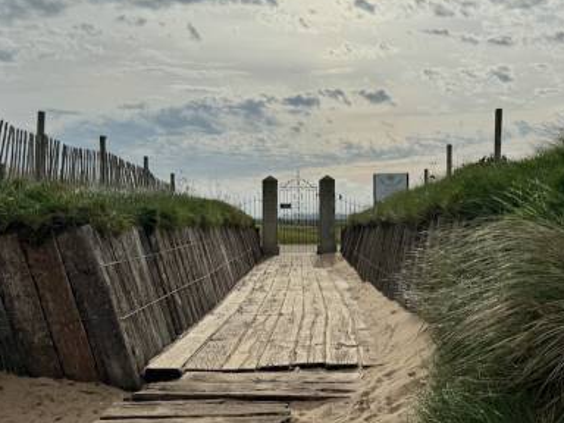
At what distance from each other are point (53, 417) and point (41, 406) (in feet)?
0.65

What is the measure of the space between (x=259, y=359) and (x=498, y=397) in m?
3.48

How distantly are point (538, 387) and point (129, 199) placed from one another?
6.14 m

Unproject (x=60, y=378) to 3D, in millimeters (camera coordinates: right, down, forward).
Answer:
(-1675, 1272, 5822)

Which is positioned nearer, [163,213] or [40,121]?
[163,213]

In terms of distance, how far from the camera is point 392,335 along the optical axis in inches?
272

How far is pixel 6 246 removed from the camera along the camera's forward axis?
229 inches

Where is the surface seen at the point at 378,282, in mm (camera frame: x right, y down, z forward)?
(1404, 1040, 10741)

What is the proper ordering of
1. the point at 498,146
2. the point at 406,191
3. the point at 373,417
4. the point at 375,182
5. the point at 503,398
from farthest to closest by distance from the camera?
the point at 375,182
the point at 498,146
the point at 406,191
the point at 373,417
the point at 503,398

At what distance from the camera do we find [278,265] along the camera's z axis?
16736 mm

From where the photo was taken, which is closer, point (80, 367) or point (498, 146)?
point (80, 367)

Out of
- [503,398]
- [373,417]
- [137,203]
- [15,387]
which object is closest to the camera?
[503,398]

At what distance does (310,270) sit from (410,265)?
7.58 metres

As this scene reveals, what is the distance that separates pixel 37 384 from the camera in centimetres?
570

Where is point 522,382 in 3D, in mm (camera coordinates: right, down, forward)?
(1063, 760, 3210)

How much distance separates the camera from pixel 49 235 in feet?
19.2

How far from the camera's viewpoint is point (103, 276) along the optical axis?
5.83 metres

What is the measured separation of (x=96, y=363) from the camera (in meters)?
5.86

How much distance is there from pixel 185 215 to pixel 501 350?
6310 mm

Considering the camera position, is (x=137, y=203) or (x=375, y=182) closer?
(x=137, y=203)

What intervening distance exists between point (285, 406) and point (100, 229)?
215cm

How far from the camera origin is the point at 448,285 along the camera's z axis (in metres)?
4.64

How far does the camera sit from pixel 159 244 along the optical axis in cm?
779
